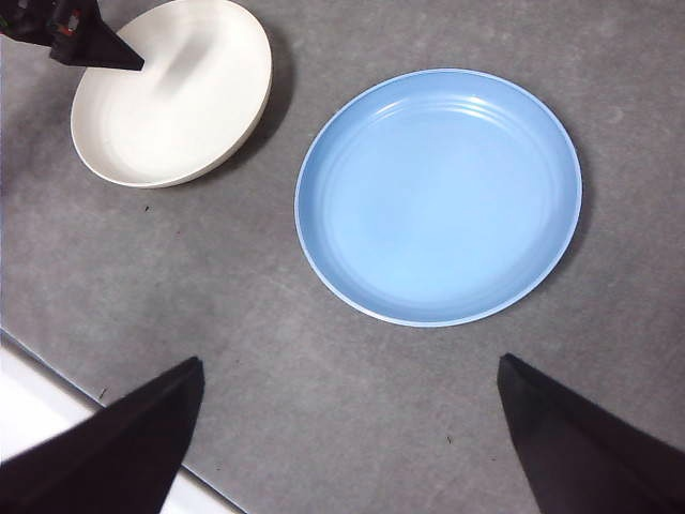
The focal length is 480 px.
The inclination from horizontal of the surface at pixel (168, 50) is 11°.
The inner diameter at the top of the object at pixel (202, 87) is 7.1 in.
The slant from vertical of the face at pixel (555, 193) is 54°.
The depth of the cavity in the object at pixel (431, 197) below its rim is 0.8 in.
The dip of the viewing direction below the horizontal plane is 66°.
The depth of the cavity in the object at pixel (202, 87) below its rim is 0.7 in.
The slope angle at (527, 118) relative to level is 43°.
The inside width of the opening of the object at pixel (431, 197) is 7.5 in.
